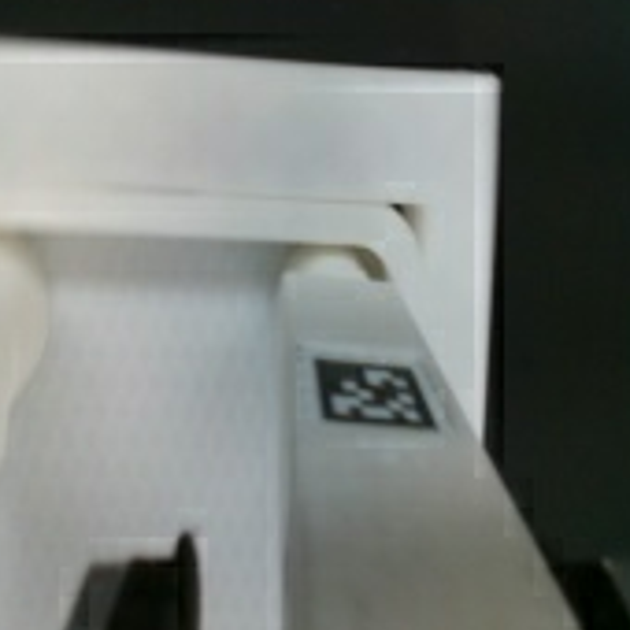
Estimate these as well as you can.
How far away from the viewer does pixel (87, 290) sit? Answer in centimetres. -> 19.1
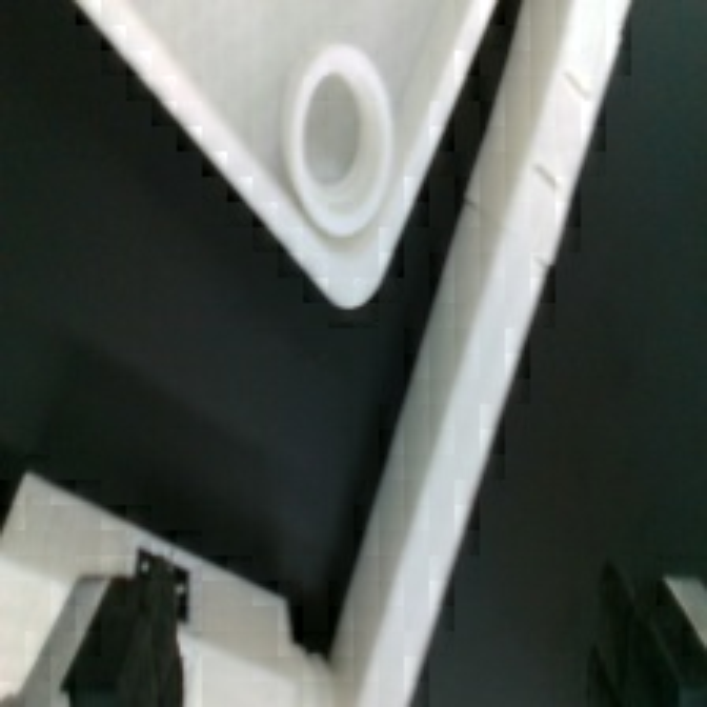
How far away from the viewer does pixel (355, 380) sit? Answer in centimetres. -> 20.4
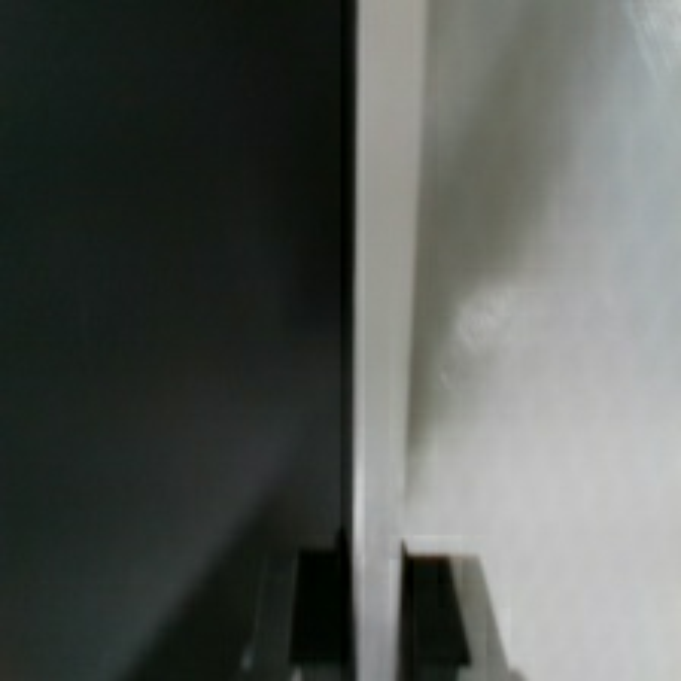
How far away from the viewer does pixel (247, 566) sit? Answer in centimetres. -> 12.3
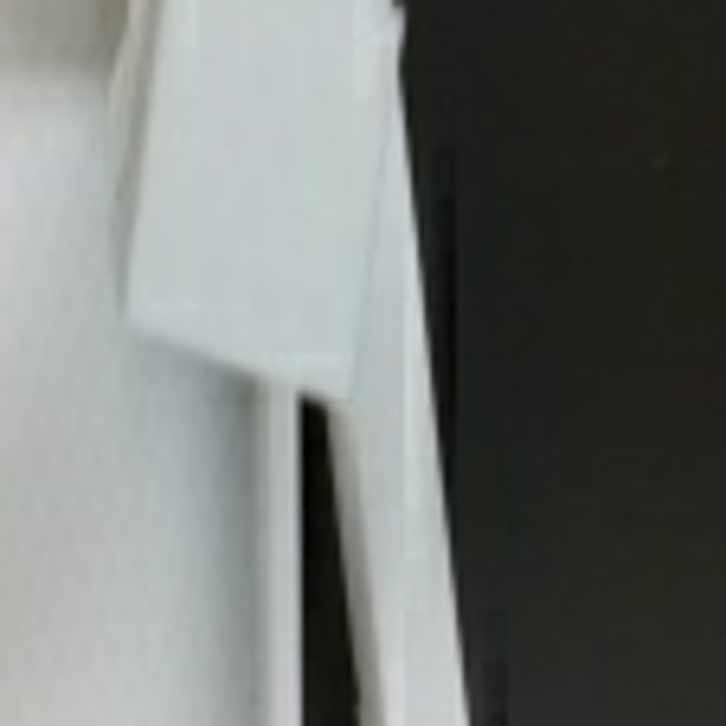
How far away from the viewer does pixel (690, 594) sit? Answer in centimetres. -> 30.1
